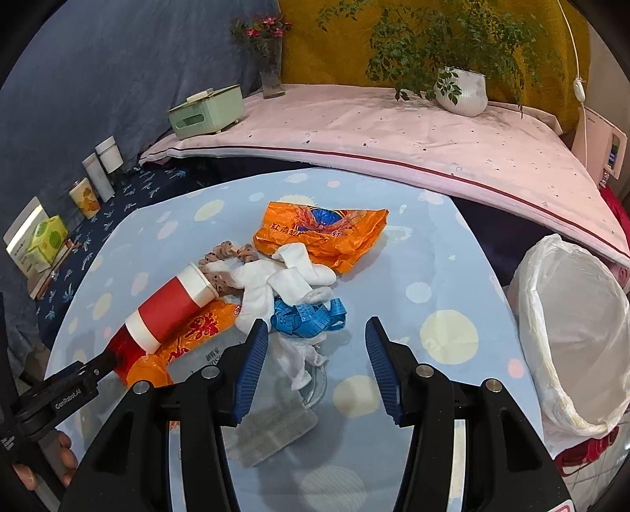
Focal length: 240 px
Q: What is the distance between the camera and the green tissue box located at (205, 112)?
[A] 86.9 centimetres
[B] 47.4 centimetres
[C] 293.1 centimetres
[D] 159.6 centimetres
A: B
Q: Estimate depth: the surface at (406, 275).
[A] 11.7 centimetres
[B] 22.3 centimetres
A: B
Q: From this vantage point, how far off is the grey pouch located at (268, 429)?
[A] 13.3 centimetres
[B] 7.2 centimetres
A: A
Q: The red paper cup located at (169, 311) or the flower vase located at (272, 71): which one is nearer the camera?
[A] the red paper cup
[B] the flower vase
A: A
Q: Which one is more distant from the lens: the pink-covered ledge located at (394, 130) or the blue measuring tape located at (311, 315)?
[A] the pink-covered ledge
[B] the blue measuring tape
A: A
Q: Quick one: depth of the potted plant located at (461, 91)?
[A] 70.1 centimetres
[B] 42.3 centimetres
A: B
Q: Measure the grey pouch located at (268, 429) to the blue measuring tape located at (311, 315), straight line.
[A] 8.5 centimetres
[B] 12.9 centimetres
A: A
